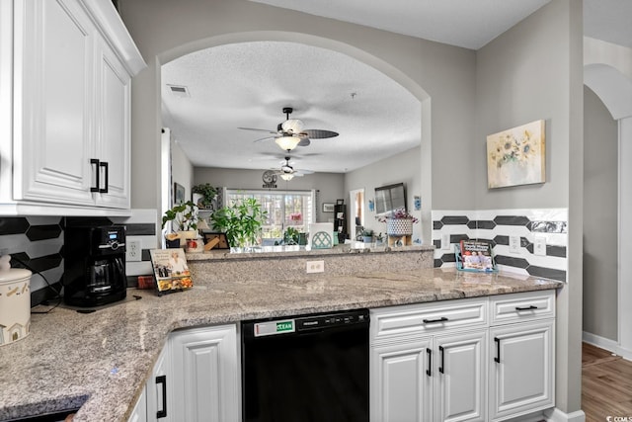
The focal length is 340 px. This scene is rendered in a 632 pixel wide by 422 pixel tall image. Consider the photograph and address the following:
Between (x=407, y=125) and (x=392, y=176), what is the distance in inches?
94.7

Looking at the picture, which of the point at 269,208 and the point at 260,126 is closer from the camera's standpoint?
the point at 260,126

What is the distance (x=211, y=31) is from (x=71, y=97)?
111 cm

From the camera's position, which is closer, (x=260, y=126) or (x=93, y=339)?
(x=93, y=339)

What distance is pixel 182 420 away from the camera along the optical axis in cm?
134

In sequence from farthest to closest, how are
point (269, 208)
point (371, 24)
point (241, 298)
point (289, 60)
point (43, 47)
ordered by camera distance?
point (269, 208) → point (289, 60) → point (371, 24) → point (241, 298) → point (43, 47)

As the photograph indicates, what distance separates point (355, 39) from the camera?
230cm

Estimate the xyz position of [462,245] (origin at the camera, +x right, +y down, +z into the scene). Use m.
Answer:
(1.06, 0.25, 2.45)

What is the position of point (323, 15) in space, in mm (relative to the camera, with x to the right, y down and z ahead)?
(48, -1274, 2209)

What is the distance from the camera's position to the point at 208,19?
2014 millimetres

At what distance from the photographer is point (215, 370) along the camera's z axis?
139 cm

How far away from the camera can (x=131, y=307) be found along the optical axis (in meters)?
1.51

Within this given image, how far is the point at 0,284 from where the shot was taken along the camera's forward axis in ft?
3.62

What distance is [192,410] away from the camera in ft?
4.47

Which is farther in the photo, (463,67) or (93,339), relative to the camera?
(463,67)

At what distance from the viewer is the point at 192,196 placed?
7.72 m

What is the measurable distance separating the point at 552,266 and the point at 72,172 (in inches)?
97.0

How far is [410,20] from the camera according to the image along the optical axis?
7.36 ft

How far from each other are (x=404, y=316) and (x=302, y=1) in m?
1.92

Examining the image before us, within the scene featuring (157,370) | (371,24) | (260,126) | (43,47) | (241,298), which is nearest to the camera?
(43,47)

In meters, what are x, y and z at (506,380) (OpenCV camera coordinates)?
(1.06, 0.94, 1.88)

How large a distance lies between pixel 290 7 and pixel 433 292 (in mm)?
1902

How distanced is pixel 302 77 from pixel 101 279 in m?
2.35
